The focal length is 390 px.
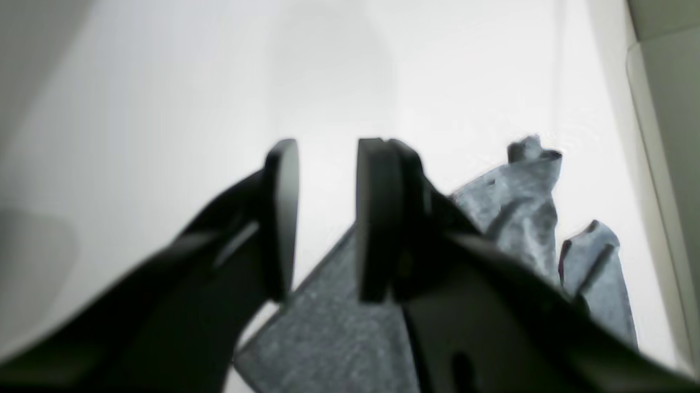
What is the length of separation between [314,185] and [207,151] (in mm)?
66

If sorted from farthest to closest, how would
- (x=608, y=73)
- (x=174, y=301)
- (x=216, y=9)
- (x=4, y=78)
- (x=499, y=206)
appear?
(x=608, y=73)
(x=499, y=206)
(x=216, y=9)
(x=4, y=78)
(x=174, y=301)

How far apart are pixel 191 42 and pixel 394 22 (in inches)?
6.05

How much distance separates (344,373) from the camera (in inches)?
9.42

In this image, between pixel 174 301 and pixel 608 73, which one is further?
pixel 608 73

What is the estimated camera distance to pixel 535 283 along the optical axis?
6.8 cm

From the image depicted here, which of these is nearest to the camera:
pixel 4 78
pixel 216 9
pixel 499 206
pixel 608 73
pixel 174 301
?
pixel 174 301

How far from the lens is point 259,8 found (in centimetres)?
22.2

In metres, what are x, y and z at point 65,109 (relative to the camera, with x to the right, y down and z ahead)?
(-0.123, -0.037, 0.162)

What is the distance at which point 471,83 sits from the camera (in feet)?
1.098

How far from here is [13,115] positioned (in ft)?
0.496

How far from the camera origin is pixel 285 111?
22.7 centimetres

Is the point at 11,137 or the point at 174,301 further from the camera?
the point at 11,137

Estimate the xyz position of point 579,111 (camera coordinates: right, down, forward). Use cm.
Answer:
(26.1, -9.8, 45.4)

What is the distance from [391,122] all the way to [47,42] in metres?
0.198

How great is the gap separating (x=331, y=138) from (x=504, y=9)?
0.822 feet

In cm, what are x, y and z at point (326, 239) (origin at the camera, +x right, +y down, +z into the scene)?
(-1.5, 2.6, 23.8)

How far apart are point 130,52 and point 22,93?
1.87 inches

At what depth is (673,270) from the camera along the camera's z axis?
60.6 cm

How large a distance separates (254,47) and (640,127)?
0.583 m

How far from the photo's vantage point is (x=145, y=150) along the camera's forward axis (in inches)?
7.09

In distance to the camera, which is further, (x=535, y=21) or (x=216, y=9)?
(x=535, y=21)

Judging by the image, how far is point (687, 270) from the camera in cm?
64.7
